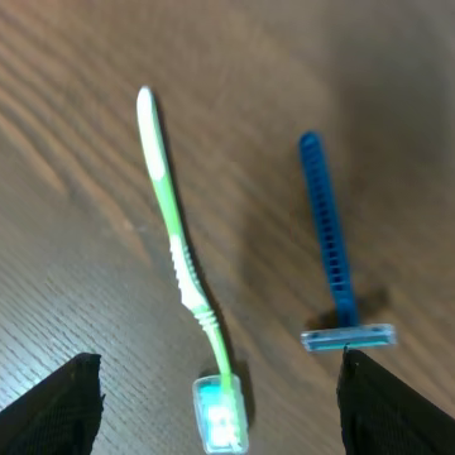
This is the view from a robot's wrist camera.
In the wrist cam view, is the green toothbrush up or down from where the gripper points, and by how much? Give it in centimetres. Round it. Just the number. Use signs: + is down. 9
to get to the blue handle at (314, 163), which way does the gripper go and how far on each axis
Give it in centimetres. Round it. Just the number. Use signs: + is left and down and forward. -6, -1, 14
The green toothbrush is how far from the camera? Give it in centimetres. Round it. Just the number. 20
